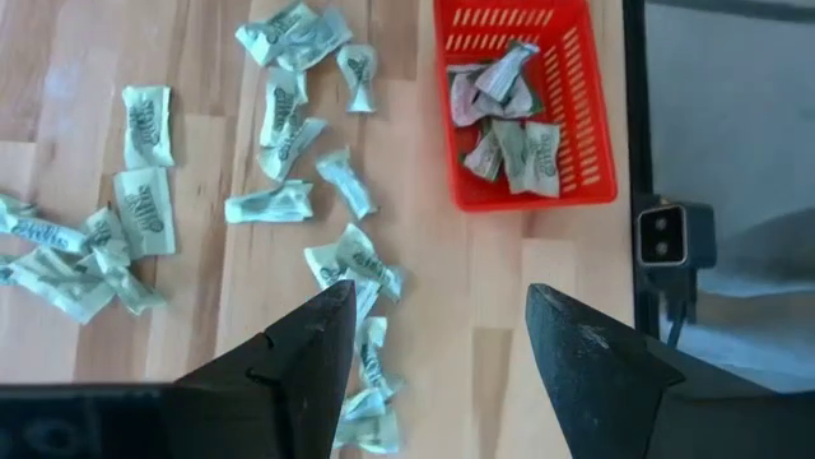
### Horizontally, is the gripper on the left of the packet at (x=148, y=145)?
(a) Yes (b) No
b

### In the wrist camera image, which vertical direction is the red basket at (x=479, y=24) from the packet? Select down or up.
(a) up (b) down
a

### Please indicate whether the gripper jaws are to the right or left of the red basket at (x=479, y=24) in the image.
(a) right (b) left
b

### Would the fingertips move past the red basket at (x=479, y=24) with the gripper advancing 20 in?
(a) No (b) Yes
b

